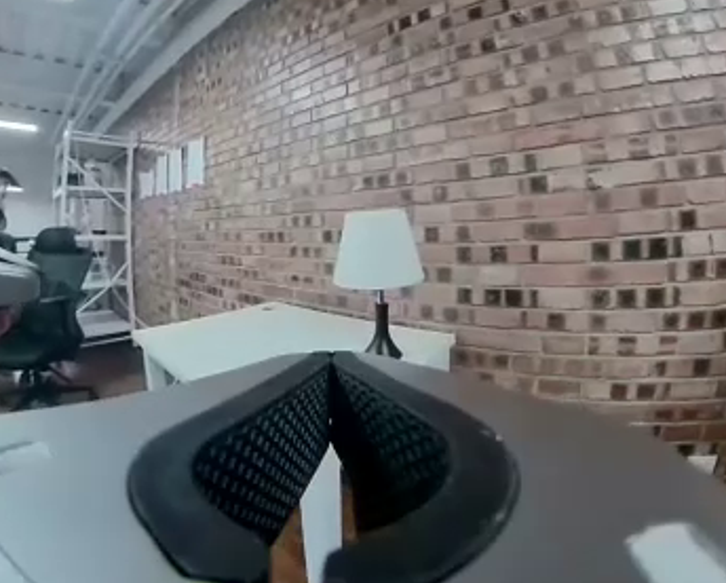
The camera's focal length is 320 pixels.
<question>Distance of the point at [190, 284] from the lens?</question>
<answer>1.83 meters</answer>
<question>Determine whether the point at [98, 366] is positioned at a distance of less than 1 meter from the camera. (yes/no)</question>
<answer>No</answer>
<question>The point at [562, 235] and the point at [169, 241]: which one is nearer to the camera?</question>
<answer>The point at [562, 235]</answer>
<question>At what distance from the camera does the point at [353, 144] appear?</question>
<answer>1.03 meters</answer>
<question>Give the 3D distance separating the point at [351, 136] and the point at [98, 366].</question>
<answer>2.58 meters</answer>
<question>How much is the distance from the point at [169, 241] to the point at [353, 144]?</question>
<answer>1.60 meters</answer>
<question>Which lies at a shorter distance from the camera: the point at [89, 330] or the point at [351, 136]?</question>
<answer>The point at [351, 136]</answer>
